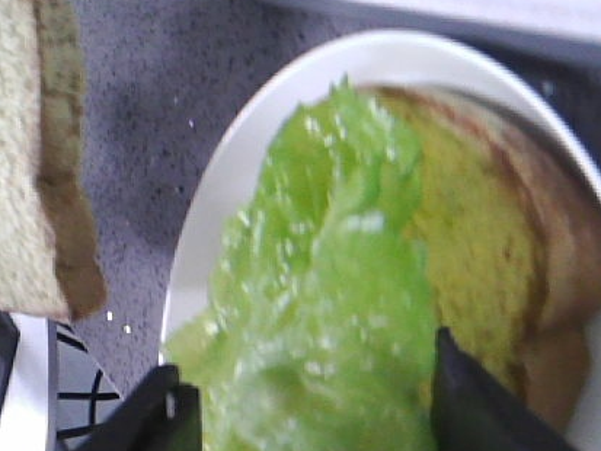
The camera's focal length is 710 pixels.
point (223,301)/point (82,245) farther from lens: point (82,245)
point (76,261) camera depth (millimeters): 221
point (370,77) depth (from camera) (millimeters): 191
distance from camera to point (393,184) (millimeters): 139
